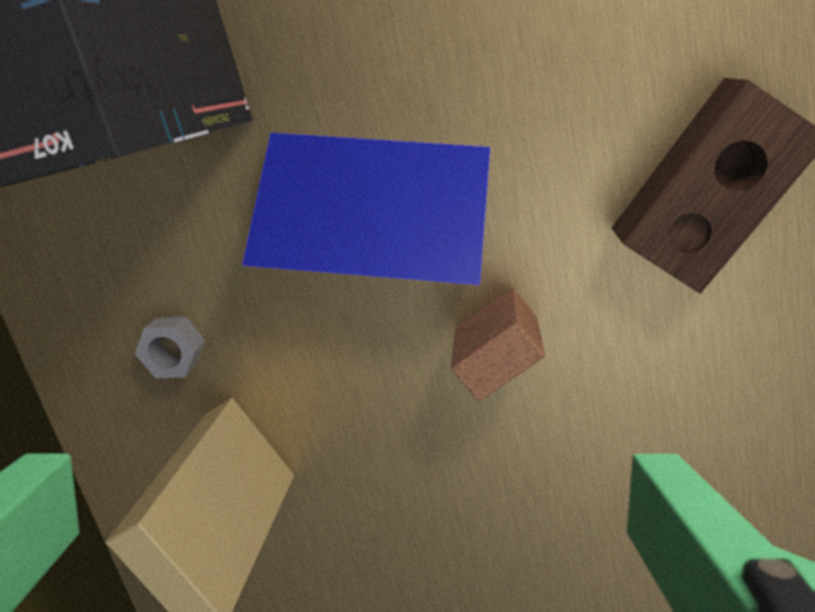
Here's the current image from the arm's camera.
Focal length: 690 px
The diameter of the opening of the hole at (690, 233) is 20 millimetres.
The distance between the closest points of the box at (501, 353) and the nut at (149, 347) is 151 millimetres.
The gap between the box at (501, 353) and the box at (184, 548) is 142 millimetres.
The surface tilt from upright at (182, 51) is 0°.
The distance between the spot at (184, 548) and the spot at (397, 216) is 192 millimetres.
